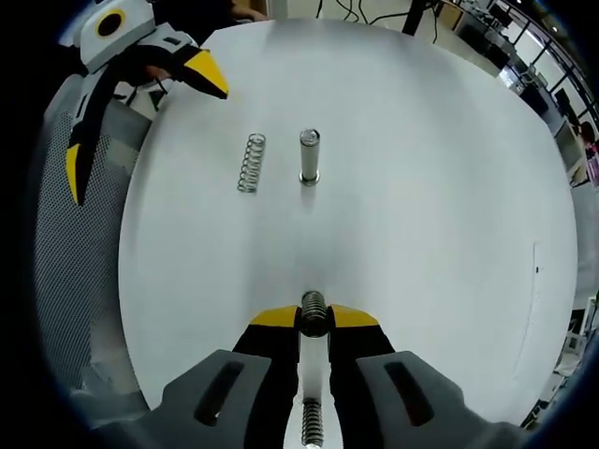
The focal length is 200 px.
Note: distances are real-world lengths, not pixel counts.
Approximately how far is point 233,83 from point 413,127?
216mm

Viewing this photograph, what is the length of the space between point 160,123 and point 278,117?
0.535ft

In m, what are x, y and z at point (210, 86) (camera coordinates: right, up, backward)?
(-0.066, 0.091, -0.100)

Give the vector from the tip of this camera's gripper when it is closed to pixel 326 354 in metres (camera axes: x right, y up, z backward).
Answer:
(0.011, -0.043, -0.005)

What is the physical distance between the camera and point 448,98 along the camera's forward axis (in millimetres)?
193

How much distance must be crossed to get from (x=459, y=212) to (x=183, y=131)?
30.4 cm

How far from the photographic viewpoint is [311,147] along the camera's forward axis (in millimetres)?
110

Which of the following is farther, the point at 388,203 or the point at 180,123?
the point at 180,123

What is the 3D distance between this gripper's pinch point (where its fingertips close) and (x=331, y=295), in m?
0.02

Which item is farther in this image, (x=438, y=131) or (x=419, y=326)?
(x=438, y=131)

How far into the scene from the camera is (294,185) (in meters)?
0.16

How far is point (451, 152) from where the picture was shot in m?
0.17

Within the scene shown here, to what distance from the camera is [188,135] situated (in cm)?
17.3

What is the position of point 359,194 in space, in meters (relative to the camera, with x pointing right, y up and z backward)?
(0.043, 0.022, -0.158)

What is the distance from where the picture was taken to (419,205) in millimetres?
156

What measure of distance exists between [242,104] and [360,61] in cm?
17.3

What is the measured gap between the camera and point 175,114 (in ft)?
0.60

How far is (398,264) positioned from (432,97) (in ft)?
0.75

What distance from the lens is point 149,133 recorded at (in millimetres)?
178

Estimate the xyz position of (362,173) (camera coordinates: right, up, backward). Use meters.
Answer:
(0.047, 0.040, -0.162)

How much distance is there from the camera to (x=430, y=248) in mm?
148

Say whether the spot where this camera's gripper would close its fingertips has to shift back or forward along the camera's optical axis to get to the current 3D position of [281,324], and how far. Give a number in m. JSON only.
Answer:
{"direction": "back", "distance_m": 0.042}

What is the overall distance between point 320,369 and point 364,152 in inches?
7.49

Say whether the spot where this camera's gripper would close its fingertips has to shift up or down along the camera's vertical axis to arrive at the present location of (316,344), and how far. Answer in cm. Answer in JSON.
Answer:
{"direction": "down", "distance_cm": 3.4}
